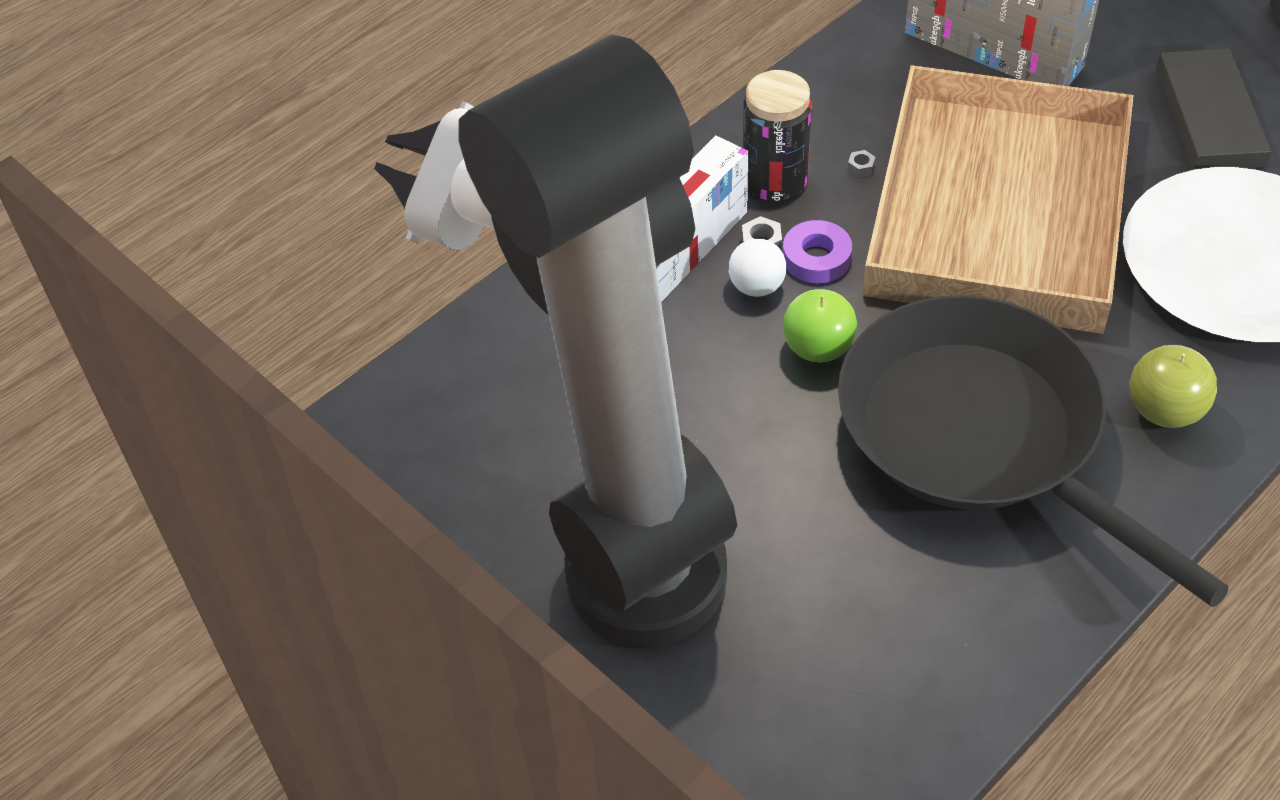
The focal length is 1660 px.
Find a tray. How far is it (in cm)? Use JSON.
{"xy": [1003, 196], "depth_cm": 172.0}
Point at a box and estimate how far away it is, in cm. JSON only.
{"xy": [1212, 109], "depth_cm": 175.9}
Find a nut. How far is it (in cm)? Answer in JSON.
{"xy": [862, 159], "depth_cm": 175.7}
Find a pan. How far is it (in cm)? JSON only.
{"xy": [989, 415], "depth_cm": 154.5}
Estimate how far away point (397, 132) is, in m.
2.867
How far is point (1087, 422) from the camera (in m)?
1.507
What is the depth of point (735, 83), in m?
2.911
